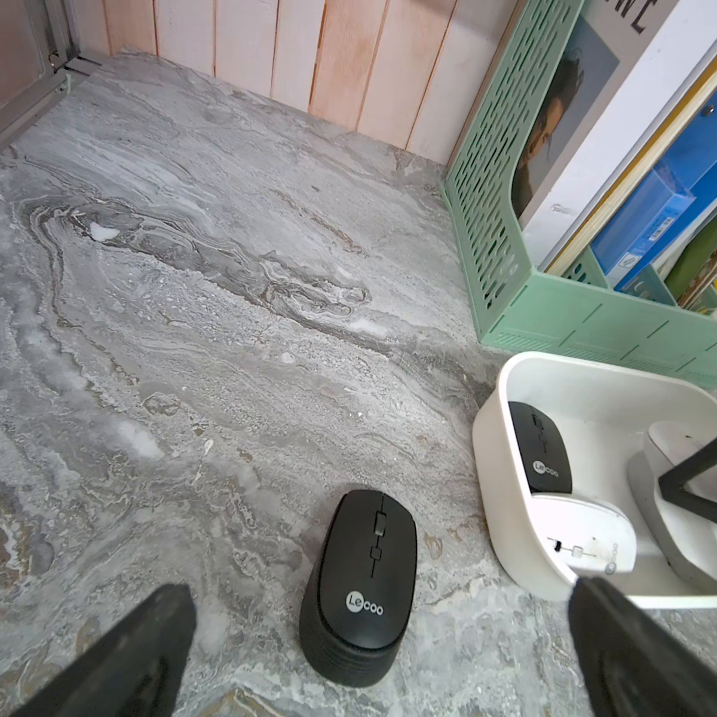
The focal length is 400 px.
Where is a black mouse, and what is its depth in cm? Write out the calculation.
Location: (361, 584)
Edge pixels: (311, 574), (411, 601)
Size in pixels = √((411 − 311)² + (601 − 574)²) = 104 px
Physical size ≈ 5.6 cm
Distance = focal length × physical size / size in pixels = 400 × 5.6 / 104 = 21.5 cm
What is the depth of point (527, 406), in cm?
32.8
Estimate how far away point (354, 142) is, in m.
0.52
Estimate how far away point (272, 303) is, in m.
0.34
